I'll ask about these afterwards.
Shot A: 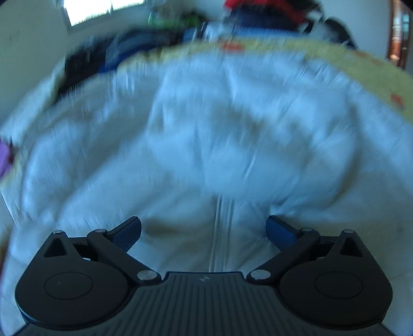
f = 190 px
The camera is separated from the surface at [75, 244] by 7.6 cm.
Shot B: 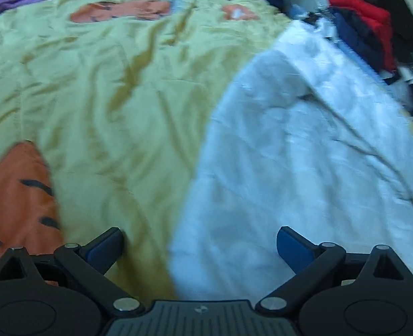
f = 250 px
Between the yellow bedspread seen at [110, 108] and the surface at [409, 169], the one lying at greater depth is the surface at [409, 169].
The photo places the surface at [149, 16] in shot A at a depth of 155.5 cm.
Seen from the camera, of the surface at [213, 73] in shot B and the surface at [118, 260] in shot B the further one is the surface at [213, 73] in shot B.
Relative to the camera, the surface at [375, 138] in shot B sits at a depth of 29.4 cm.
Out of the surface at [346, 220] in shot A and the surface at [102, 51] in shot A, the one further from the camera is the surface at [102, 51] in shot A.
